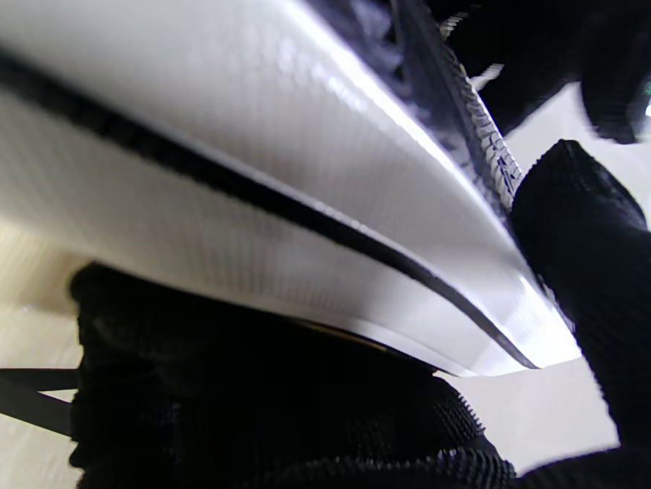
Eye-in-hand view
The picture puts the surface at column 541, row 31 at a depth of 5.5 inches.
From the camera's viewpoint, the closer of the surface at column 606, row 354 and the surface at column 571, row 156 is the surface at column 606, row 354.
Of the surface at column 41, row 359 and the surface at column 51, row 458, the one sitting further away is the surface at column 51, row 458.
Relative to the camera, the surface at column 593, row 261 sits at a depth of 2.7 inches.
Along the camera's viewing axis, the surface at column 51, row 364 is 11.3 inches out.
